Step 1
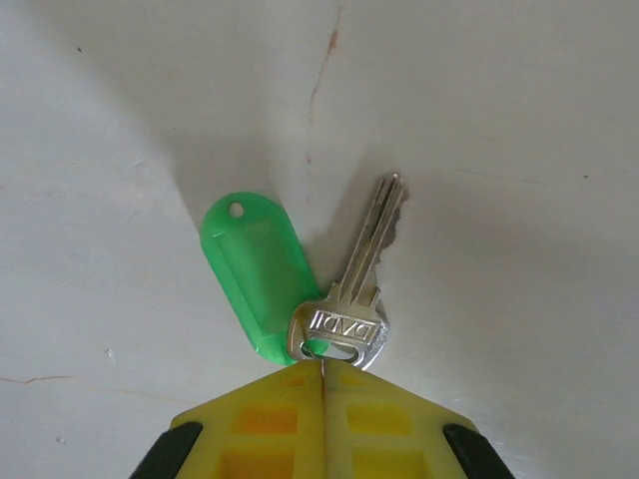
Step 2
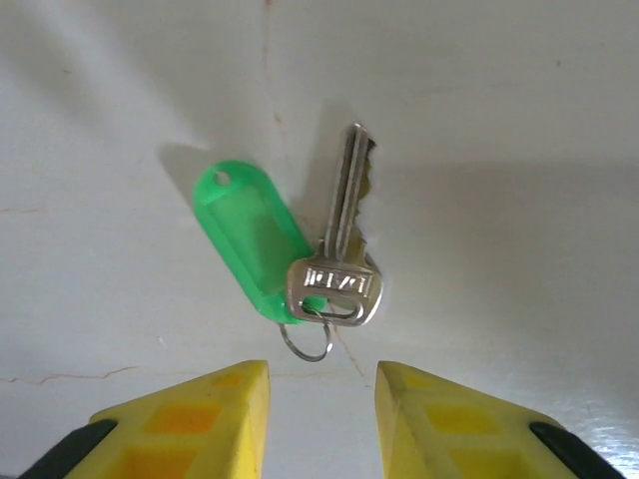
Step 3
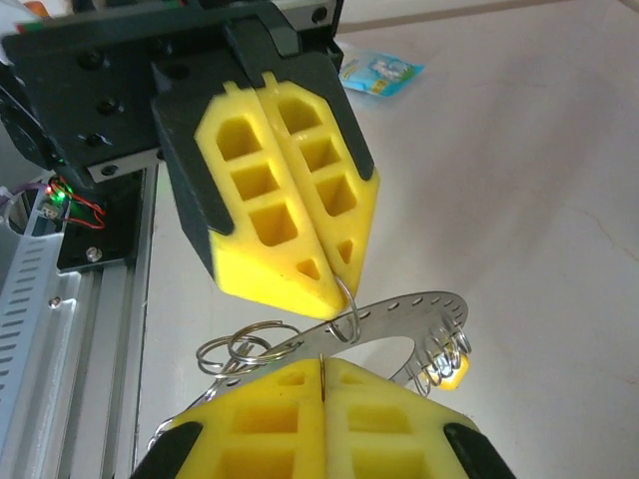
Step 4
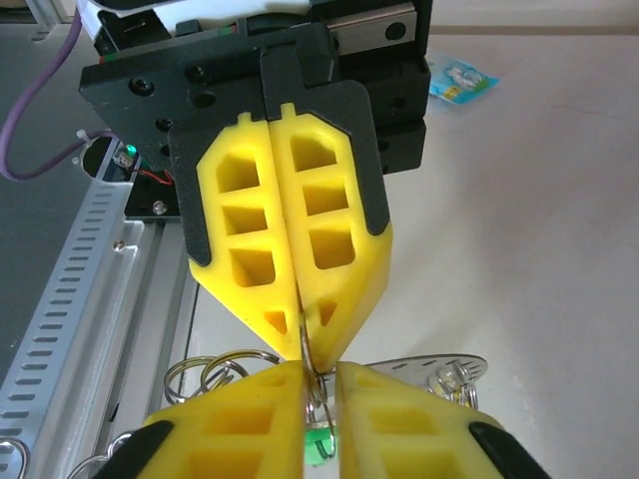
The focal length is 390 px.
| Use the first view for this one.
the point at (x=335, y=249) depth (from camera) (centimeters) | 9.1 |
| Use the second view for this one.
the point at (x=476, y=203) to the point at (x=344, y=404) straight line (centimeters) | 7.7 |
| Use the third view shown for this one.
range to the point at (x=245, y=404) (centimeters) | 7.1 |
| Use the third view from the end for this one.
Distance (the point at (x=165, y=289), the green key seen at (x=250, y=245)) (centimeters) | 3.5 |
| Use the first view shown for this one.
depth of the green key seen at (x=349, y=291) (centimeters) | 9.3 |
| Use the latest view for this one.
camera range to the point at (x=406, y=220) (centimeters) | 38.0 |
